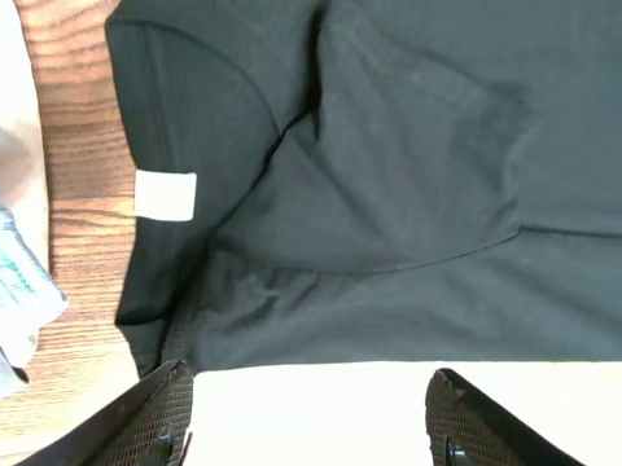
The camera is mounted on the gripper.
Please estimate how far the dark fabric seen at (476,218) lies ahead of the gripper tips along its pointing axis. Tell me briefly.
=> 0.185 metres along the approach axis.
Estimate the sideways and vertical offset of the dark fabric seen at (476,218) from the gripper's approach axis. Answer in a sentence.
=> Go 0.109 metres to the right and 0.041 metres down.
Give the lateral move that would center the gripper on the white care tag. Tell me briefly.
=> Roughly 0.084 metres to the left.
